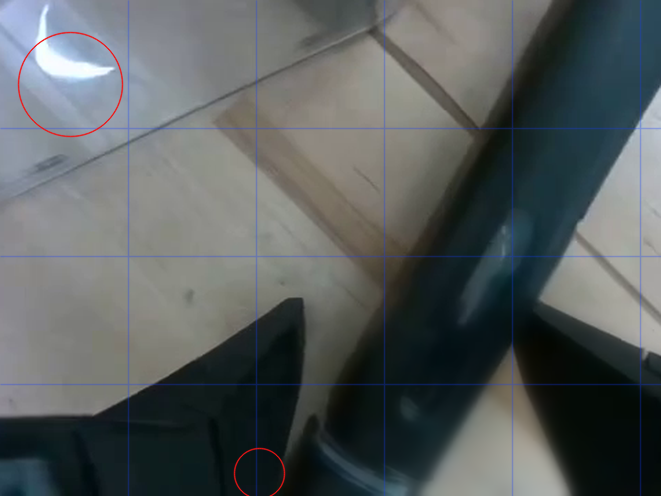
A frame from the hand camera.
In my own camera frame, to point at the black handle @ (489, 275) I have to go up.
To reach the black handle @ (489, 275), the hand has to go right.
